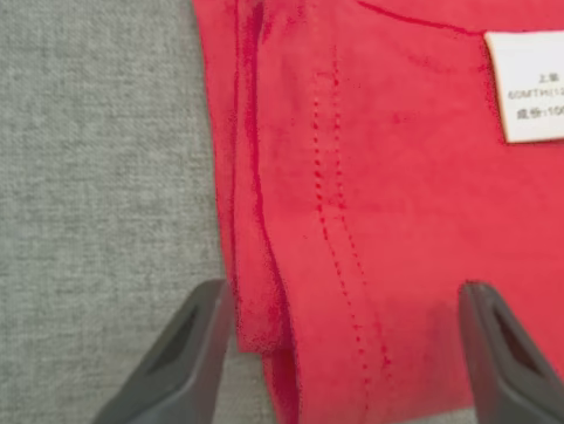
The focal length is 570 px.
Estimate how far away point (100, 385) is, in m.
0.113
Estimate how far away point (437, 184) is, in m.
0.133
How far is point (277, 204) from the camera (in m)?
0.121
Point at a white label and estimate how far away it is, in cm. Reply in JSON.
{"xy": [554, 97], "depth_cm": 14.0}
